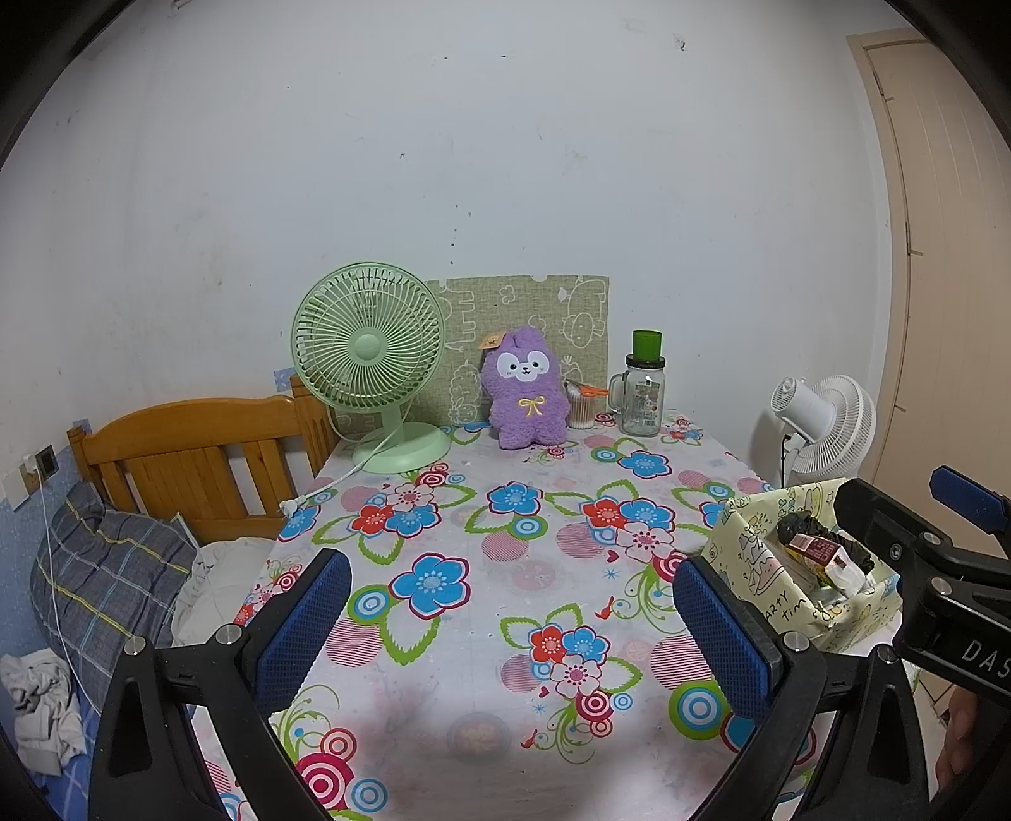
If a robot told to pick up whichever of the purple plush toy or the white fan at pixel (833,414) is on the right grabbed the wrong one, which did it grab? Return JSON. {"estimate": "the purple plush toy"}
If the purple plush toy slid steadily rightward across the picture while the green desk fan at pixel (366,329) stayed put, would their side-to-side gap shrink at first? Return JSON. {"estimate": "no"}
If a cloth is pulled across the picture starting from the right edge, which gets covered first: the white fan at pixel (833,414) or the green desk fan at pixel (366,329)? Return JSON. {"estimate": "the white fan"}
